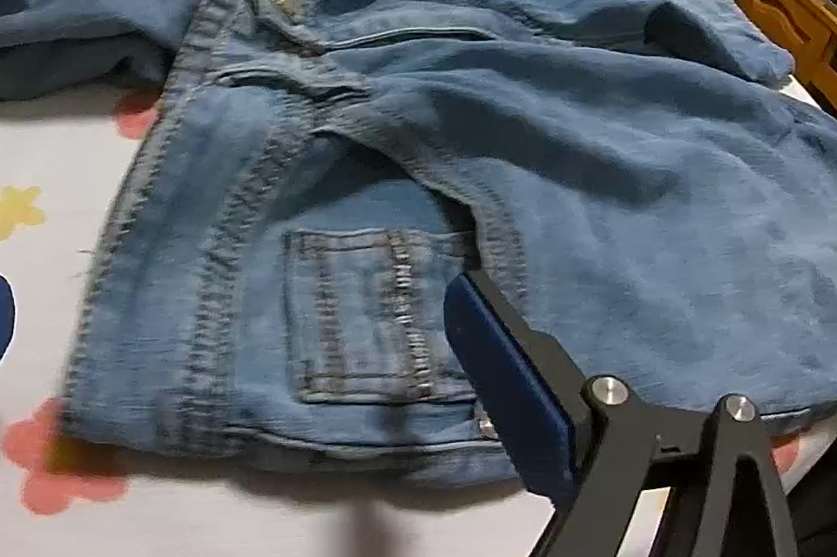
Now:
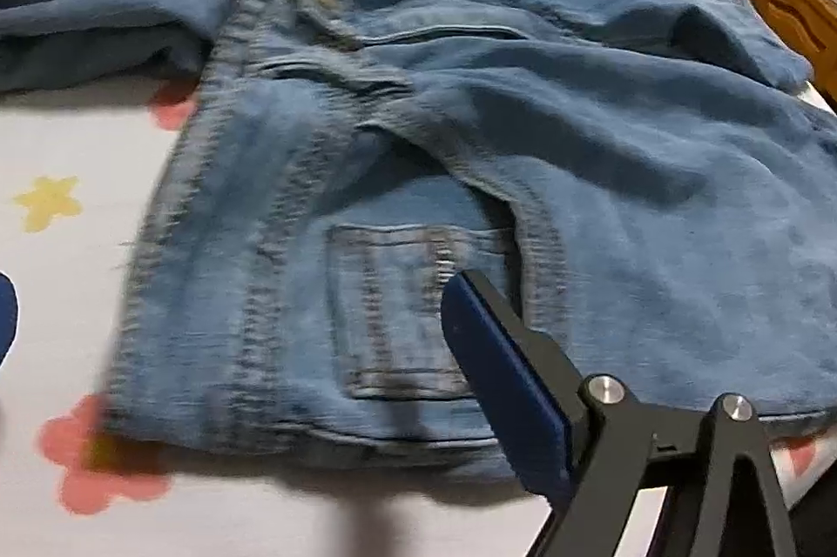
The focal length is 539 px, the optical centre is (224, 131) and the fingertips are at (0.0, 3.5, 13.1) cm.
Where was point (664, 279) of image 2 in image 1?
[634, 279]
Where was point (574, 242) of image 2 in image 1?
[537, 244]
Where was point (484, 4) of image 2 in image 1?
[452, 6]
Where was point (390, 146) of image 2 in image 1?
[347, 151]
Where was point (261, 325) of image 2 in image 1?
[212, 331]
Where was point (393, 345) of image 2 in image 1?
[347, 349]
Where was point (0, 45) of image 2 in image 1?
out of view
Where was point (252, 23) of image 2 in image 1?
[214, 30]
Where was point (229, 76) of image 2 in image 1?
[190, 84]
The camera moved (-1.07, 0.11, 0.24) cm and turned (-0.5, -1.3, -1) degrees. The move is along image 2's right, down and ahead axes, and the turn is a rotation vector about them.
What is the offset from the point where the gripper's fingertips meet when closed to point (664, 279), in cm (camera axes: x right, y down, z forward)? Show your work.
Match in image 1: (634, 279)
Lens distortion: too large to triangulate
Depth by eye: about 14.2 cm
Right of the camera: about 16.1 cm
Down from the camera: about 5.4 cm
From the fingertips = (right, down, depth) - fingertips = (16.1, 5.4, 14.2) - (0.0, 3.5, 13.1) = (16.1, 1.9, 1.1) cm
Between the fingers? no
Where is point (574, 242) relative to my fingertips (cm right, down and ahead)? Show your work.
Match in image 1: (537, 244)
Lens distortion: too large to triangulate
Depth by eye: about 15.1 cm
Right of the camera: about 11.8 cm
Down from the camera: about 3.7 cm
From the fingertips = (right, down, depth) - fingertips = (11.8, 3.7, 15.1) - (0.0, 3.5, 13.1) = (11.8, 0.2, 2.0) cm
Between the fingers? no
